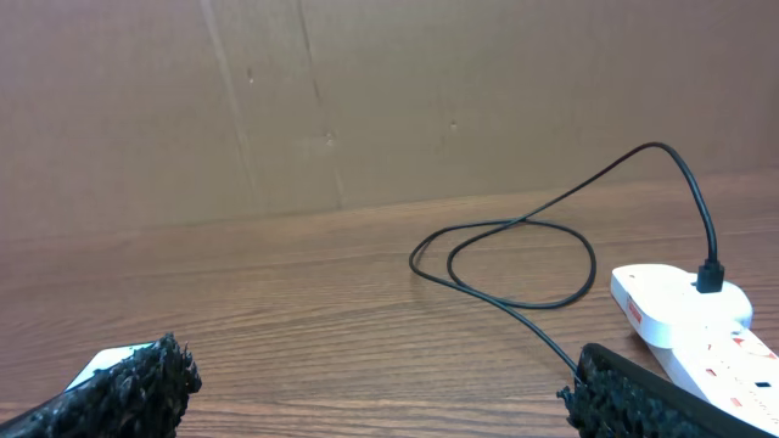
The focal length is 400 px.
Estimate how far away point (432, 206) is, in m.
0.617
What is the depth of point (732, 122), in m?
0.539
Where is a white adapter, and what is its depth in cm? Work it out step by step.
Pixel: (718, 363)
Endpoints: (668, 372), (752, 312)
Span in pixels = √((752 - 668)² + (372 - 312)²) = 103 px
Real span ≈ 6.8 cm
Depth = focal length × real span / span in pixels = 400 × 6.8 / 103 = 26.4 cm
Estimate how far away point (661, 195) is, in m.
0.528
